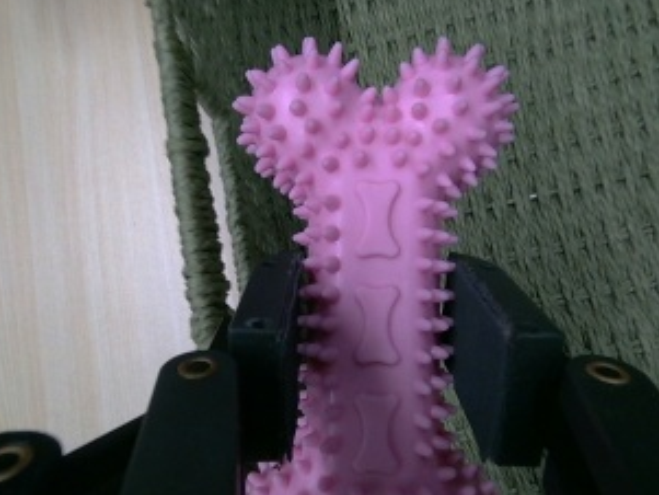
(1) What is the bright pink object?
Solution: A spiky bone-shaped toy
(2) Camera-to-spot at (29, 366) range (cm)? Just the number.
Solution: 25.5
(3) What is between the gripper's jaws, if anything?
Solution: A pink bone-shaped toy with spikes is between the jaws.
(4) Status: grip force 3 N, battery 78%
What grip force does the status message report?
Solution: The reported grip force is 3 N.
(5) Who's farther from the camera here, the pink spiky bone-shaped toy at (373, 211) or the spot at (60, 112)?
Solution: spot at (60, 112)
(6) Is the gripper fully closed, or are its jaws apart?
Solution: Jaws apart, partly open
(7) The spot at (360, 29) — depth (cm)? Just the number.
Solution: 26.0
